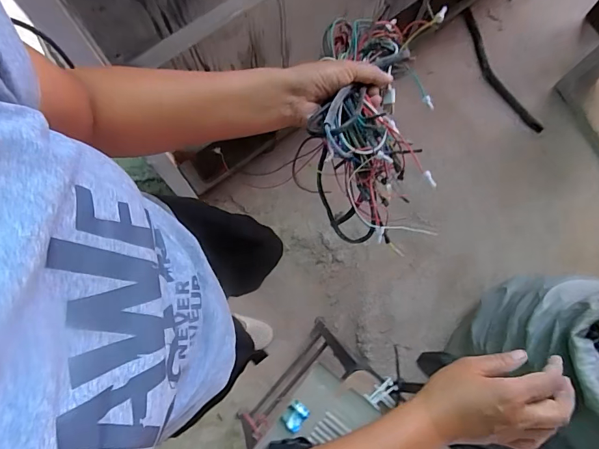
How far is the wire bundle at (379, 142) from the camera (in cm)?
43.2
